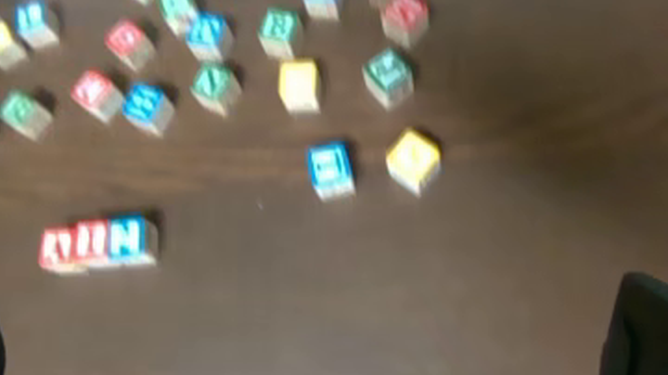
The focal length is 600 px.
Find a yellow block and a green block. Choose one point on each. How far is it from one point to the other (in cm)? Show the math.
Yellow block: at (414, 156), depth ≈ 45.6 cm
Green block: at (390, 73), depth ≈ 49.2 cm
Difference across the image ≈ 6.7 cm
Depth difference = 49.2 − 45.6 = 3.6 cm
Straight-line distance = √(difference across the image² + depth difference²) = √(6.7² + 3.6²) = 7.6 cm
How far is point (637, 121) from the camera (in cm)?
46.3
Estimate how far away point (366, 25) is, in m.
0.552
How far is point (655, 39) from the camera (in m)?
0.488
